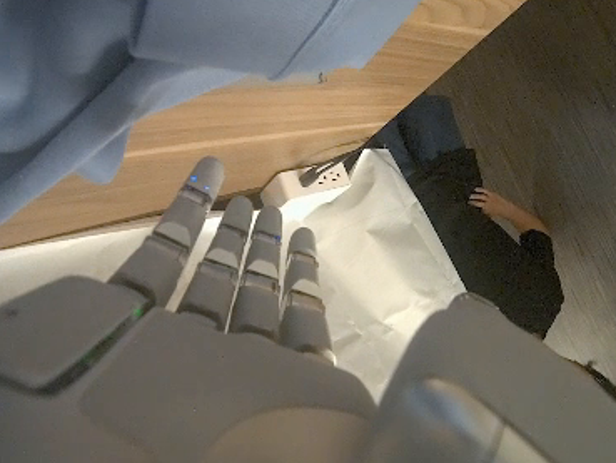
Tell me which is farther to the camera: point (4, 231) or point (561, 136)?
point (561, 136)

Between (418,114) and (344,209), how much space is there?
0.790 m

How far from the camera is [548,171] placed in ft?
4.512

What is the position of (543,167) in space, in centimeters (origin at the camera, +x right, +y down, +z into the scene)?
(82.4, -20.3, 138.2)

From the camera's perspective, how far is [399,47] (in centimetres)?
38.7

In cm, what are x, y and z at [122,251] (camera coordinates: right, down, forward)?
(-24.6, 2.5, 47.3)

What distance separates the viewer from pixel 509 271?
3.889 ft

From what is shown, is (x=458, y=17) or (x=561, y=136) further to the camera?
(x=561, y=136)

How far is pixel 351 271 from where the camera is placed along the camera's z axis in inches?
25.33

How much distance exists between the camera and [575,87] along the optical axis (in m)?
1.266

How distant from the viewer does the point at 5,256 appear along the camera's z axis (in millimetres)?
416

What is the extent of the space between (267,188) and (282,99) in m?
0.222

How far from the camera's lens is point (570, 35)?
123.7 cm

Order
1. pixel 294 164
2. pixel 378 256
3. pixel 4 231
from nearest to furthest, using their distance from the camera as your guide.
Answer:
1. pixel 4 231
2. pixel 294 164
3. pixel 378 256

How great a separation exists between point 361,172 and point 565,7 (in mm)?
1020

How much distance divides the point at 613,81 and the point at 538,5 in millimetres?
315

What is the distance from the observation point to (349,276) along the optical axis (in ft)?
2.092

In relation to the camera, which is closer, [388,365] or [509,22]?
[388,365]

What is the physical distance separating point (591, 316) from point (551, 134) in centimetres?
63.1

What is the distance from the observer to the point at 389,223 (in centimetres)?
70.3

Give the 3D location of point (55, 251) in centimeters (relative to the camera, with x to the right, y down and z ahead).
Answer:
(-31.5, 2.3, 44.1)

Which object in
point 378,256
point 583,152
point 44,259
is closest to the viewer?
point 44,259

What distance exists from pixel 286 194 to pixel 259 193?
0.066 m
